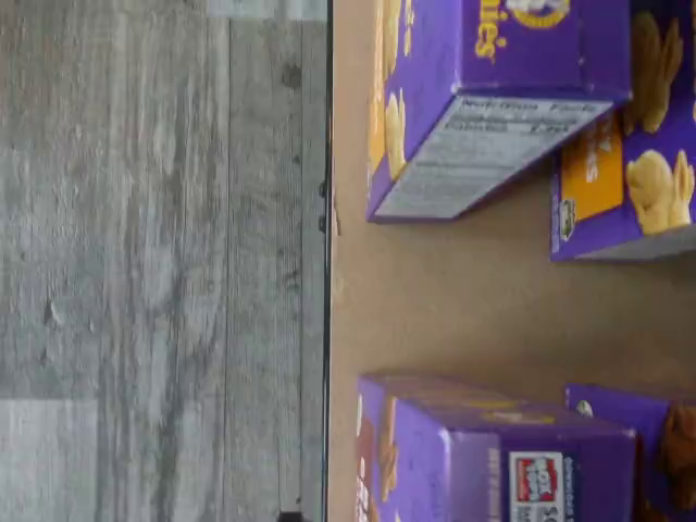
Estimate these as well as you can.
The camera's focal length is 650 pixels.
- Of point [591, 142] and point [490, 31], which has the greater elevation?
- point [490, 31]
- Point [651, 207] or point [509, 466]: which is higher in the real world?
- point [509, 466]
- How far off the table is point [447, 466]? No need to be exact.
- about 200 mm
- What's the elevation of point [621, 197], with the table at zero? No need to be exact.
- about 79 mm
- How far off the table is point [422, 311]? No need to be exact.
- about 0 mm
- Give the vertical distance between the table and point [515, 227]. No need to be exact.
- about 0 mm
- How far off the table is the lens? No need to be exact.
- about 353 mm
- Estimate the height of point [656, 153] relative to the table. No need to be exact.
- about 107 mm
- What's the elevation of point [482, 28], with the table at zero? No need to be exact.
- about 198 mm
